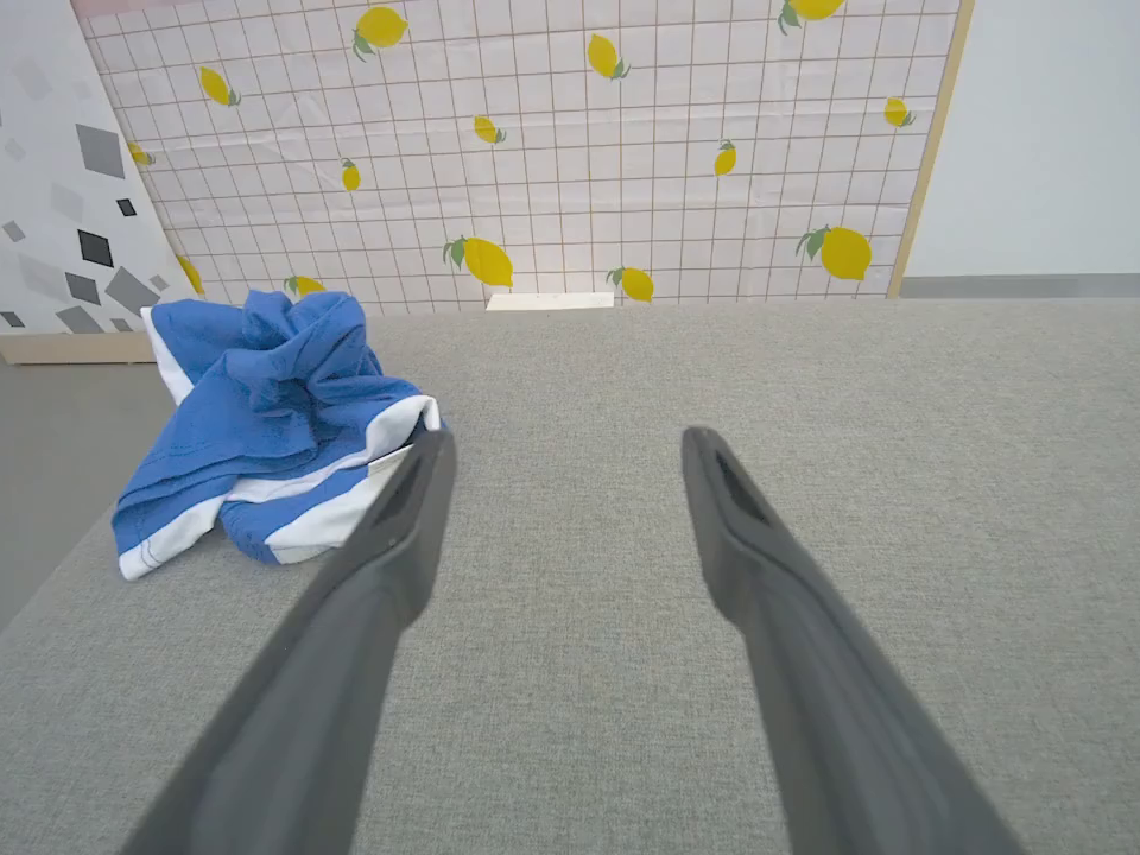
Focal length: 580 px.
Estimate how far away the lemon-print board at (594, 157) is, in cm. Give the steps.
Real size ≈ 125.1 cm
Endpoints: (131, 157), (929, 157)
Size in pixels = 929 - 131 = 798 px
Depth = focal length × real size / size in pixels = 580 × 125.1 / 798 = 90.9 cm
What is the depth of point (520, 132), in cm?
86.4
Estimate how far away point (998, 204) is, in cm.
102.3
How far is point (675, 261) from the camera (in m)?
0.956
